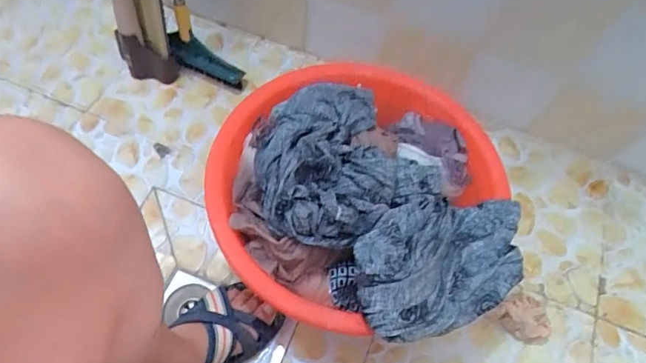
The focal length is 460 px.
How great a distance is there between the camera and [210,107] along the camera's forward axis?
2.614 ft

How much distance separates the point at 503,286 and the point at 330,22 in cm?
53.8

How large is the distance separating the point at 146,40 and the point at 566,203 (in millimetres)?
727

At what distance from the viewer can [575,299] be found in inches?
27.24

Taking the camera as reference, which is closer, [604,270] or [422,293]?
[422,293]

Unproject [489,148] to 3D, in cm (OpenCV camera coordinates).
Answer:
(25.1, -5.0, 70.2)

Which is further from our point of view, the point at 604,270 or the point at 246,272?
the point at 604,270

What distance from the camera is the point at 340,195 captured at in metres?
0.53

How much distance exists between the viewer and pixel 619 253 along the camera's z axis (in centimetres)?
73.0

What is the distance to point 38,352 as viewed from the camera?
0.688 ft

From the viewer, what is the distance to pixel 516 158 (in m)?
0.80

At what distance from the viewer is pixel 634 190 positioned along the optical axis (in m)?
0.79

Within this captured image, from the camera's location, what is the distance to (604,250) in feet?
2.40

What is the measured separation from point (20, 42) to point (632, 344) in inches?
42.37

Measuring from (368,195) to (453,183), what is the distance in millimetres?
181

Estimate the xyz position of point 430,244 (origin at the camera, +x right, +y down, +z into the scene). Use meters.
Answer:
(0.123, 0.071, 0.529)

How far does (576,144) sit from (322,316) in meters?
0.60

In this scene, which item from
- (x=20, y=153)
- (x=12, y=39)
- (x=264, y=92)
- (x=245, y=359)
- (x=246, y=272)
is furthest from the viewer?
(x=12, y=39)

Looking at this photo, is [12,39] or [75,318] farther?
[12,39]

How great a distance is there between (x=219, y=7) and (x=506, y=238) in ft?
2.19

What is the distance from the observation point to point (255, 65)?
894mm

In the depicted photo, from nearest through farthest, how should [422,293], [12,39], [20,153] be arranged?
[20,153], [422,293], [12,39]

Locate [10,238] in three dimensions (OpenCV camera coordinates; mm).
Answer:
(-125, 23, 183)
